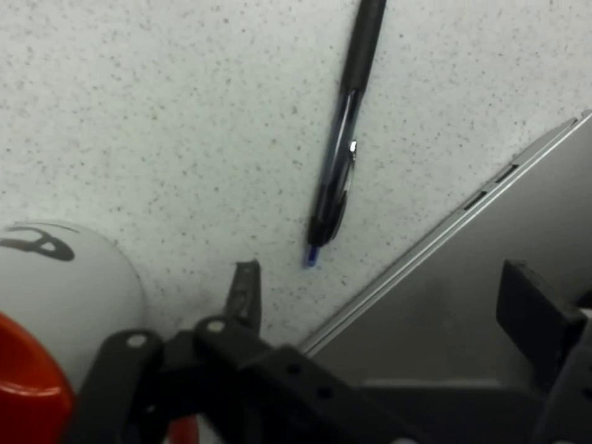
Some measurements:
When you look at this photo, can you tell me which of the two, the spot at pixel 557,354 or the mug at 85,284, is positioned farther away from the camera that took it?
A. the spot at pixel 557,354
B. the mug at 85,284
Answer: B.
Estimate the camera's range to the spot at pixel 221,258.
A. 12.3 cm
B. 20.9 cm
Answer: B.
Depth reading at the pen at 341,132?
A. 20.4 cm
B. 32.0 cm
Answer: A.
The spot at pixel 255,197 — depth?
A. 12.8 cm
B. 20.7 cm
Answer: B.
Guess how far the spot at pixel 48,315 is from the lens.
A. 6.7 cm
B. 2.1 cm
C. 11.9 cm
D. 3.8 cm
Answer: C.
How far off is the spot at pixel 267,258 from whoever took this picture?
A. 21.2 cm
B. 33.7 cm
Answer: A.
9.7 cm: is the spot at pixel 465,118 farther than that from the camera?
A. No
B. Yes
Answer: B.
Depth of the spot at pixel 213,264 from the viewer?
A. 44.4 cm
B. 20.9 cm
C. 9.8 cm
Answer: B.
